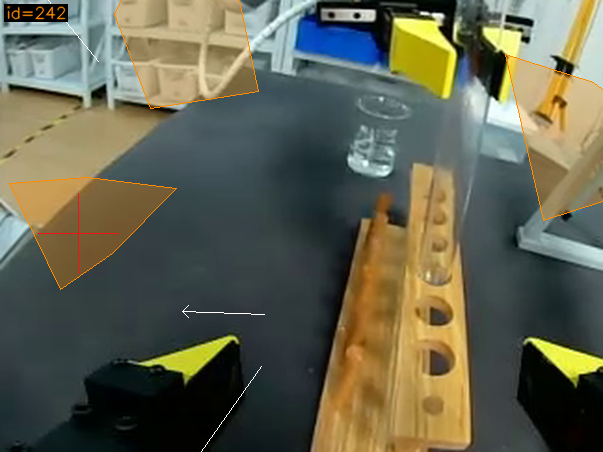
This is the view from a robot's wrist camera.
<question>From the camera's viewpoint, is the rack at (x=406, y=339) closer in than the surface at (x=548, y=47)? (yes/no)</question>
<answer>Yes.</answer>
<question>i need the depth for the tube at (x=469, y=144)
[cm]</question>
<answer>That's 15.7 centimetres.</answer>
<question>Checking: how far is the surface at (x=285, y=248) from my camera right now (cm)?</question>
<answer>Somewhere near 35.4 centimetres.</answer>
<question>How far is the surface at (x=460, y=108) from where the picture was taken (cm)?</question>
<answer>It's 14.8 centimetres away.</answer>
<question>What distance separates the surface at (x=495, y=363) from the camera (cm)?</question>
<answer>The depth is 26.3 centimetres.</answer>
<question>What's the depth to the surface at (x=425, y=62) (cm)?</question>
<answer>That's 14.2 centimetres.</answer>
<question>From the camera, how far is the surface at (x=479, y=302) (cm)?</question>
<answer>It's about 31.5 centimetres away.</answer>
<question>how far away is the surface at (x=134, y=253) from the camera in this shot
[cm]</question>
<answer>I'd estimate 32.7 centimetres.</answer>
